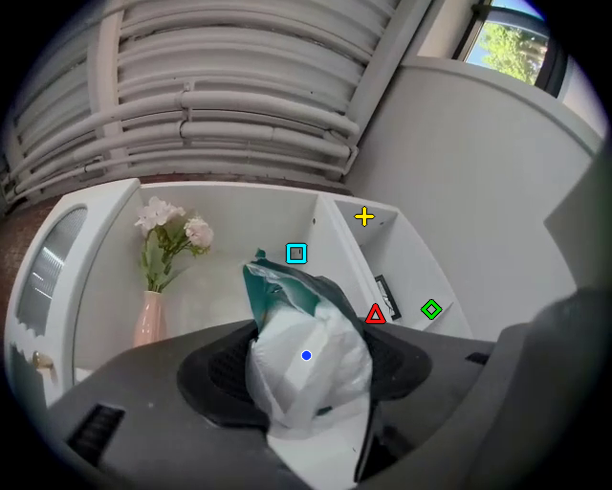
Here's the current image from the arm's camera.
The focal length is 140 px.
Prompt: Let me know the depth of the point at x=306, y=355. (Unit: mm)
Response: Roughly 60 mm.

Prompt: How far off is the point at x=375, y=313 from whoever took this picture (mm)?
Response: 175 mm, roughly.

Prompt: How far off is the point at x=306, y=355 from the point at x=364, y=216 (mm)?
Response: Looks like 392 mm.

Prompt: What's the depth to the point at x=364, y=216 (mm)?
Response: 390 mm or so.

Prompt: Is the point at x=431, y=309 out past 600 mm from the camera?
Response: No.

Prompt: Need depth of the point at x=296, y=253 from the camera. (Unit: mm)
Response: 448 mm or so.

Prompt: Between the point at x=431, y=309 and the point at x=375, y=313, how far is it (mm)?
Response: Just about 285 mm.

